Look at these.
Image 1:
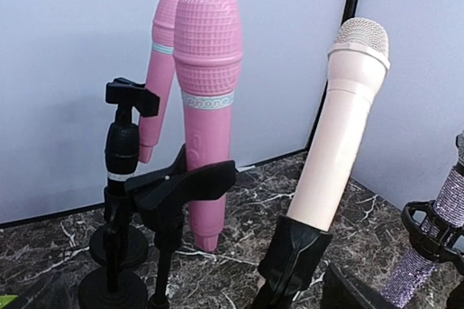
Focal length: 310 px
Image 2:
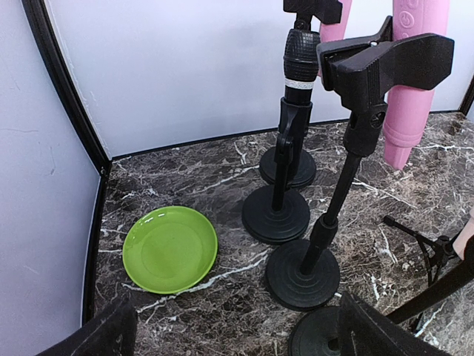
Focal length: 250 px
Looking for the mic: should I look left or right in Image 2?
right
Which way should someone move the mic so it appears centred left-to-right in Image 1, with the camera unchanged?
right
